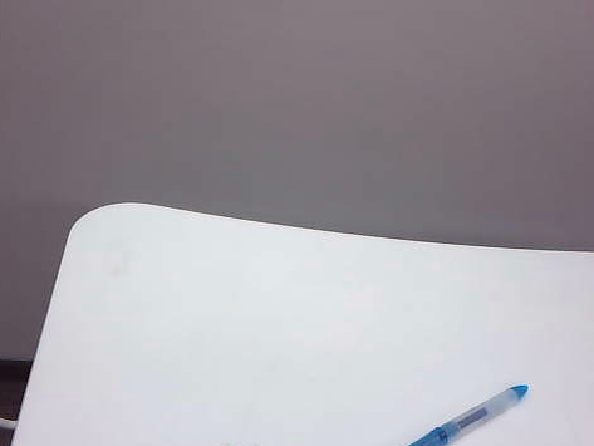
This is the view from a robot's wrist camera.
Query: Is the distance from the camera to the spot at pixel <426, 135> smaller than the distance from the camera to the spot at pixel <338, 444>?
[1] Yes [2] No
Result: 2
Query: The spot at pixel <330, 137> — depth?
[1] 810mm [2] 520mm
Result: 1
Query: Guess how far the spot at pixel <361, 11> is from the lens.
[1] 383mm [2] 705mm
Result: 2
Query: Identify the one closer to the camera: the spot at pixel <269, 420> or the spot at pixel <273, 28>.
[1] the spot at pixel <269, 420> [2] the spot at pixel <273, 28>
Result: 1
